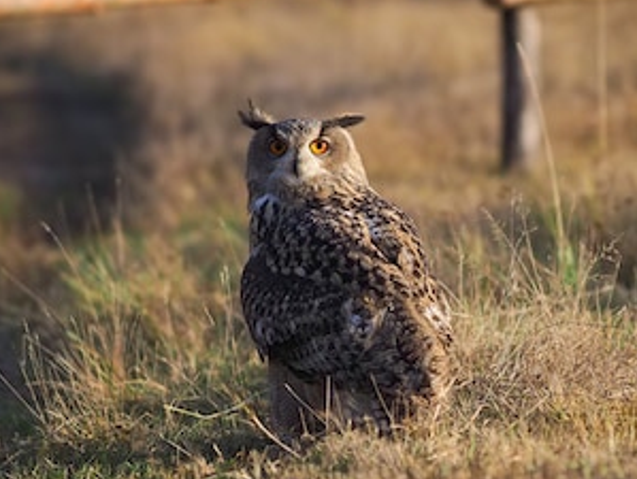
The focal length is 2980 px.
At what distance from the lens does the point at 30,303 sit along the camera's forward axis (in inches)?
605

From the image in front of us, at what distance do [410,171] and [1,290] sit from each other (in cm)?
455

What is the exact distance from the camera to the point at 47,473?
9991 mm

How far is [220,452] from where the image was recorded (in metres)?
9.77

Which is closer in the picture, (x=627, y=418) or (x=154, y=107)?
(x=627, y=418)

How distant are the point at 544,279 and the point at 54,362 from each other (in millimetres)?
2116

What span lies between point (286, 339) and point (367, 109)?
53.2ft

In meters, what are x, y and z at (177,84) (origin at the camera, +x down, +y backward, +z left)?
(-1.58, -30.33, 1.43)

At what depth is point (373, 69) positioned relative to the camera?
32.0 metres

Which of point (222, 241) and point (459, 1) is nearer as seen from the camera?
point (222, 241)

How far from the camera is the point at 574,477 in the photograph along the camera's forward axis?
7.96m

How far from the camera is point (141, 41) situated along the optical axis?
122ft

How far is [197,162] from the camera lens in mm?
21715

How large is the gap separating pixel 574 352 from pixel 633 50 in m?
19.2

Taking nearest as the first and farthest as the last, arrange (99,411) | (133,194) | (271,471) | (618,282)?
(271,471)
(99,411)
(618,282)
(133,194)

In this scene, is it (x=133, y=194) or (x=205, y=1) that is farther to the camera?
(x=133, y=194)

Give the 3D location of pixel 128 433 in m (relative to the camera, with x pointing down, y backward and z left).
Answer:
(0.69, -10.69, 0.68)

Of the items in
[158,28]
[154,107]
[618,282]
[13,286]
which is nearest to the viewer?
[618,282]

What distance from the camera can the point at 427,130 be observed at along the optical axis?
23.1m

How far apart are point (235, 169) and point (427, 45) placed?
13866mm

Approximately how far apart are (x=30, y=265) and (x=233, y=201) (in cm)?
214

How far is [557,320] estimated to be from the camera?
35.6 ft

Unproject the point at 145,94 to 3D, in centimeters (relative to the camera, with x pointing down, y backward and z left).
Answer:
(-146, -3011, 174)
